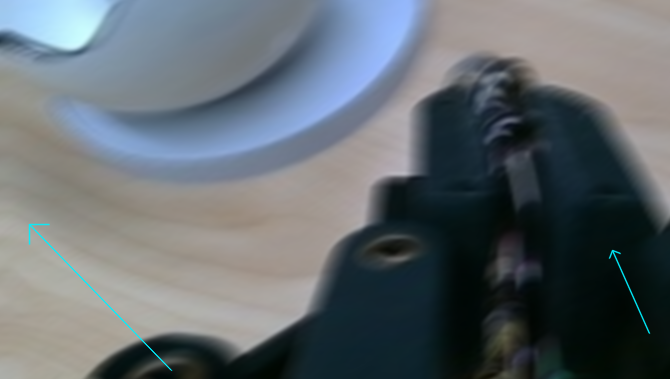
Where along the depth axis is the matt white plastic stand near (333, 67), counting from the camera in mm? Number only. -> 270
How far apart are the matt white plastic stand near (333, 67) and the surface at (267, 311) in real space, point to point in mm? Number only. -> 97
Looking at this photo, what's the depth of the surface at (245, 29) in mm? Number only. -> 222
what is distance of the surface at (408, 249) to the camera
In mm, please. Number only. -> 73
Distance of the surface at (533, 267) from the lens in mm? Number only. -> 87
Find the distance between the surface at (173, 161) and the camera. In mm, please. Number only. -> 261
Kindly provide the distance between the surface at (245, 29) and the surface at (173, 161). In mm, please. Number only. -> 64
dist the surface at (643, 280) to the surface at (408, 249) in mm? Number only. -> 25
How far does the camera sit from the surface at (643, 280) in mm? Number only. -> 70
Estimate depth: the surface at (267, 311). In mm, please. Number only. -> 233
